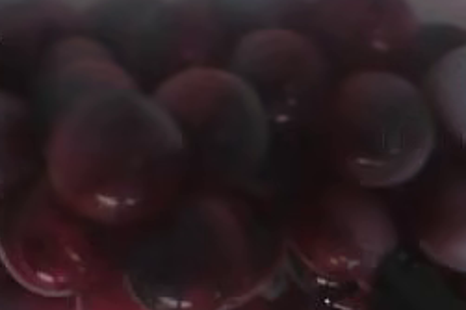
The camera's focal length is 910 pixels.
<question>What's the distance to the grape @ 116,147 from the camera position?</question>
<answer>0.117 metres</answer>
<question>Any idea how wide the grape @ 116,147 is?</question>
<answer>0.018 metres</answer>
